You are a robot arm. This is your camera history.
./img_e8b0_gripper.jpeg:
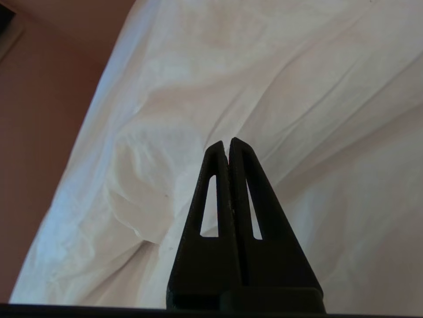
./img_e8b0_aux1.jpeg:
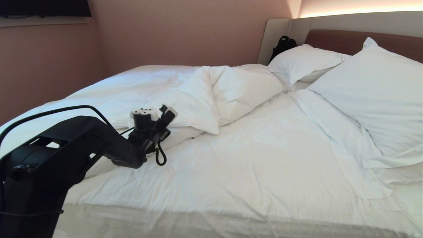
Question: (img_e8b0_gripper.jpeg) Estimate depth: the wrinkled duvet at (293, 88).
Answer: 14.9 cm

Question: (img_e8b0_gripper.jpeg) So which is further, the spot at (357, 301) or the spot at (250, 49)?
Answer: the spot at (250, 49)

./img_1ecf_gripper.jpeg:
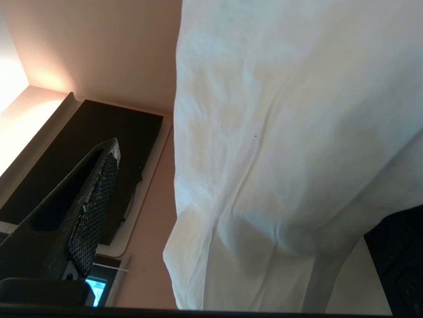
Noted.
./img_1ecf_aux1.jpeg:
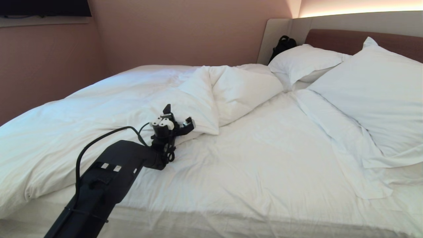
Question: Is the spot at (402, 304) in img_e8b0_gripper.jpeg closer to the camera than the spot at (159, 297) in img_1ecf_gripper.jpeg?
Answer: yes

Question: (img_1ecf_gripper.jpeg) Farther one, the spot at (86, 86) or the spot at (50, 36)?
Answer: the spot at (86, 86)

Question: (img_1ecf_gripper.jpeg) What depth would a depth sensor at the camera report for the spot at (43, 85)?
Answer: 185.0 cm

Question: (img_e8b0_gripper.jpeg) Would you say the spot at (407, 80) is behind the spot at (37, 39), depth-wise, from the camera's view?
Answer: no

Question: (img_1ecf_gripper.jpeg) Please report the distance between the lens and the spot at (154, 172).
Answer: 204.2 cm

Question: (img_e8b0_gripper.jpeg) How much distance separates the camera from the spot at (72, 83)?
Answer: 206.7 cm

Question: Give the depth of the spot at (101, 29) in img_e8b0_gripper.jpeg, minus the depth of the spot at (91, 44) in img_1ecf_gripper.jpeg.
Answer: 47.2 cm

